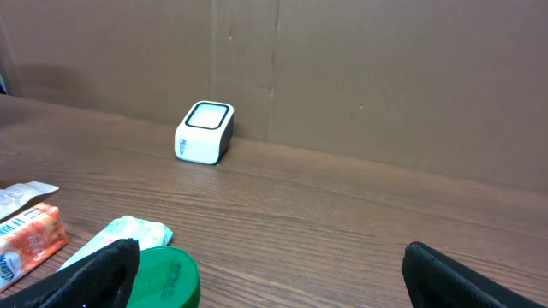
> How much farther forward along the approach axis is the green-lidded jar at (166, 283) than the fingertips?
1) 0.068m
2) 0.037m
1)
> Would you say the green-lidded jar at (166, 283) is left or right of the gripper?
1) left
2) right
1)
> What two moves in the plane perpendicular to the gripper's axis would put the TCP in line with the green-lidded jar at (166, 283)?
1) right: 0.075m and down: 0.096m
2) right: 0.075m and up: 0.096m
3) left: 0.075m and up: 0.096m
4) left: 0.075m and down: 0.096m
4)
